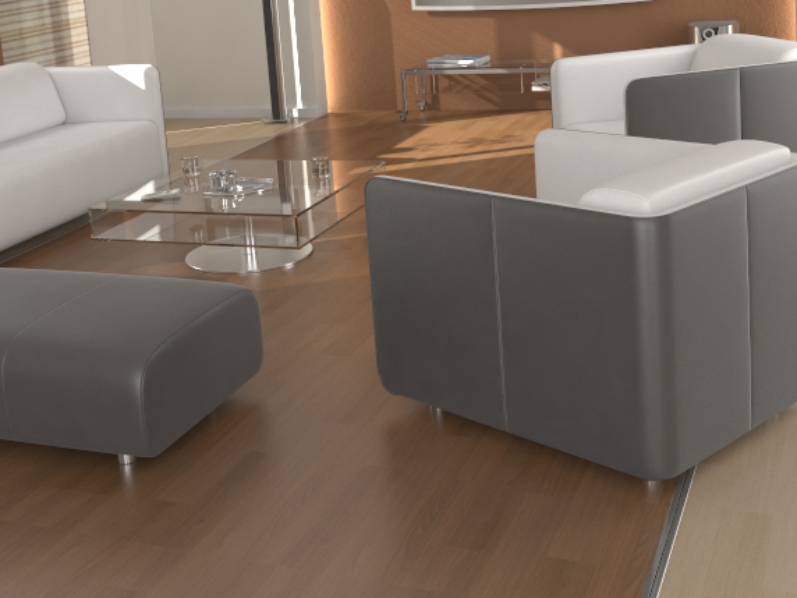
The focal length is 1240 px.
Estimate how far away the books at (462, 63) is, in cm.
784.7
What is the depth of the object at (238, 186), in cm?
495.5
